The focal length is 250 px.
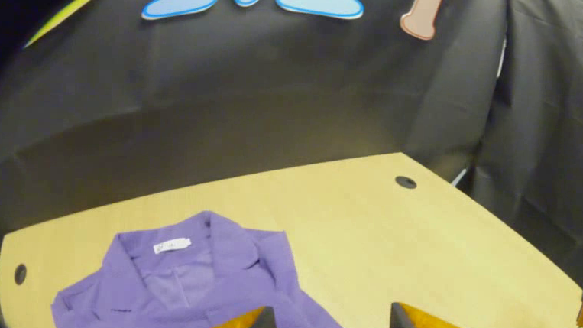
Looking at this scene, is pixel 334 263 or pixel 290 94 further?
pixel 290 94

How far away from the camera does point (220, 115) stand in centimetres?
40.0

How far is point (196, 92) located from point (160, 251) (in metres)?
0.271

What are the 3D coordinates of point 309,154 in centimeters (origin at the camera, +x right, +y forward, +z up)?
(3.9, 53.4, 2.5)

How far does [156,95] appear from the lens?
0.328m

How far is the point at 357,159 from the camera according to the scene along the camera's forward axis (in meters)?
0.606

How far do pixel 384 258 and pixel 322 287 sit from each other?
10.6cm

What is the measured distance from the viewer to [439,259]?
0.284m

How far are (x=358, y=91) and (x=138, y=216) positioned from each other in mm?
503

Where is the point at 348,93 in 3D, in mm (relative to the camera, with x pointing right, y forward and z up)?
(111, 476, 167)

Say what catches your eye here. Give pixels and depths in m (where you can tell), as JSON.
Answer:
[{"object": "wooden table", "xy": [393, 238], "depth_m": 0.336}, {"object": "purple shirt", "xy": [202, 290]}]

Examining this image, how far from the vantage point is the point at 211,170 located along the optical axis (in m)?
0.456

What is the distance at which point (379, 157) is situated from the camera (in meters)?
0.635

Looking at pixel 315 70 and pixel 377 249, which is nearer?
pixel 377 249

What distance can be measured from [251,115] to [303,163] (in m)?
0.183

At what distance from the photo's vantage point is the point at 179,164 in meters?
0.417

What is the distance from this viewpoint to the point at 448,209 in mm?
426

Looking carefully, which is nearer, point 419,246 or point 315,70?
point 419,246
